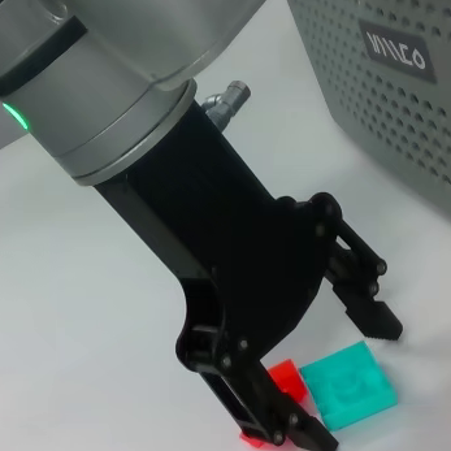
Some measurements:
How wide does the hand have to open to take the teal block (metres)? Just the number.
Answer:
0.032
Camera-to-teal block range (metres)? Just the number.
Answer:
0.337
